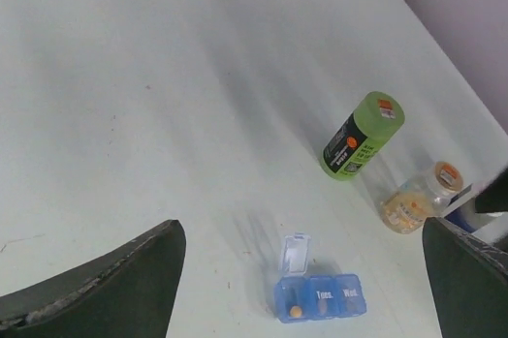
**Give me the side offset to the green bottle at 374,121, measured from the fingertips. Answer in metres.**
About 0.070 metres right.

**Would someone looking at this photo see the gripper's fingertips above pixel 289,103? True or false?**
False.

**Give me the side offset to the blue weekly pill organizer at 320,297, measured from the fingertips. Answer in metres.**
About 0.013 metres right.

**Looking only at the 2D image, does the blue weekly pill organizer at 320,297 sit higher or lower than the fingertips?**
The blue weekly pill organizer at 320,297 is lower in the 2D image.

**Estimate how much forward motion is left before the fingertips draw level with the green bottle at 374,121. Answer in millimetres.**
Around 236 millimetres to go.

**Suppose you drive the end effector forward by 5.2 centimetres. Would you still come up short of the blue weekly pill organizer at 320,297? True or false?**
true

